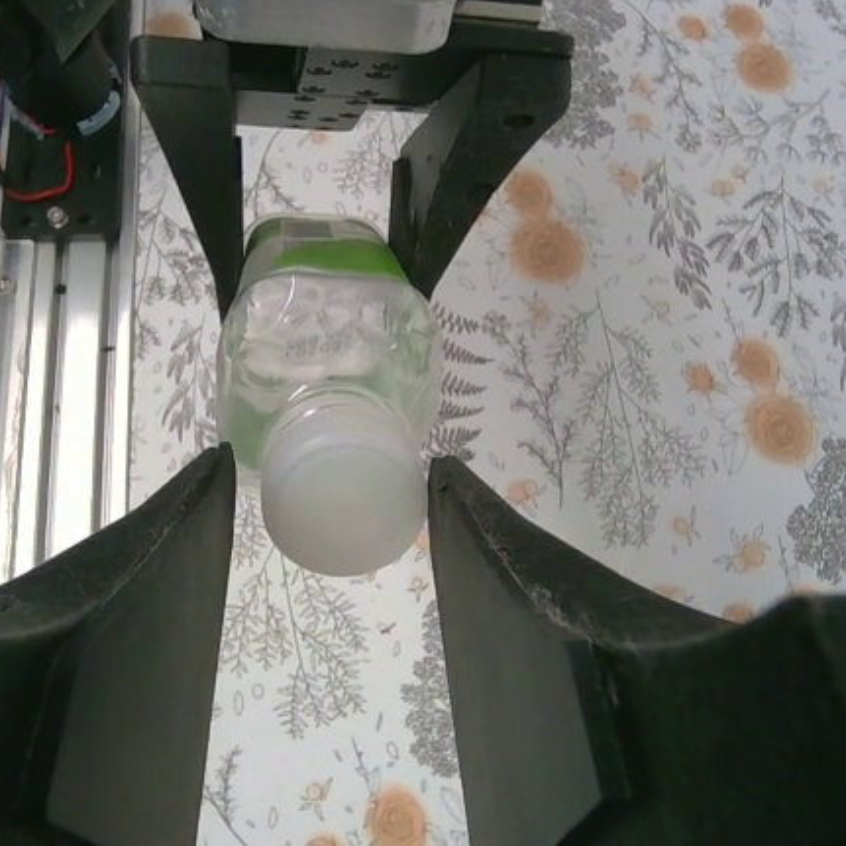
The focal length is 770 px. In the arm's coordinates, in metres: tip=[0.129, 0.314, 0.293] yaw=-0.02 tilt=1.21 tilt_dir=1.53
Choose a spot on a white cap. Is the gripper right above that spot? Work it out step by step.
White cap: pixel (340, 503)
Spot straight below the gripper: (330, 471)
Error right in the image ≈ 0.002 m
Error up in the image ≈ -0.007 m
Image right, in the arm's axes = (cos(yaw), sin(yaw)) = (cos(-0.02), sin(-0.02)) = (1.000, -0.020)
Image up, in the arm's axes = (-sin(yaw), cos(yaw)) = (0.020, 1.000)
Move = error right × image right + error up × image up = 0.002 × (1.000, -0.020) + (-0.007) × (0.020, 1.000) = (0.002, -0.007) m
Target = tip + move = (0.129, 0.314) + (0.002, -0.007) = (0.131, 0.307) m
Distance to move = √(0.002² + (-0.007)²) = 0.007 m
Lined up (within 0.02 m)? 0.007 < 0.02, so yes
